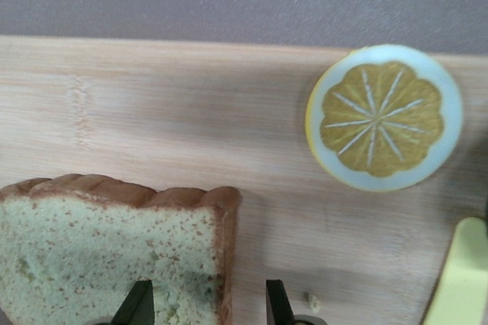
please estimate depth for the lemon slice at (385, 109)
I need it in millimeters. Its depth is about 136 mm.
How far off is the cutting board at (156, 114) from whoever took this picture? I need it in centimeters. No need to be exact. Close to 16 cm.
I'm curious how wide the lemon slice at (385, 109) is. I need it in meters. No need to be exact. Around 0.06 m, I'd say.
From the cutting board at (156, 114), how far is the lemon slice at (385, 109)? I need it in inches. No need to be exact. Looks like 4 in.
